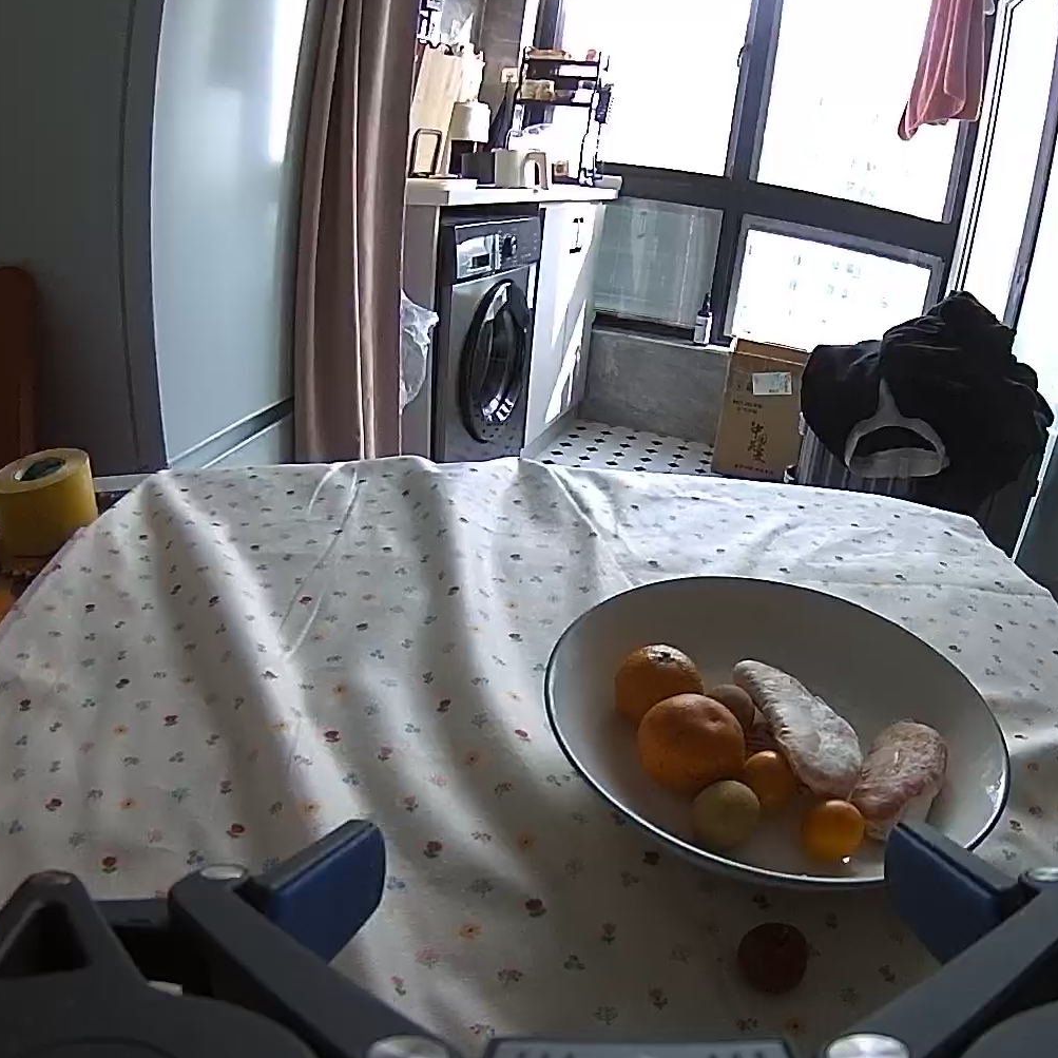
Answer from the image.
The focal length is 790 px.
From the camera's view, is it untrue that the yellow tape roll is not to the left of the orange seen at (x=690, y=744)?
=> yes
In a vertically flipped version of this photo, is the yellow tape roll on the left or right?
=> left
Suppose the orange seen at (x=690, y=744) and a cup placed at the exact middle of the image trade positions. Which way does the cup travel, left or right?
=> right
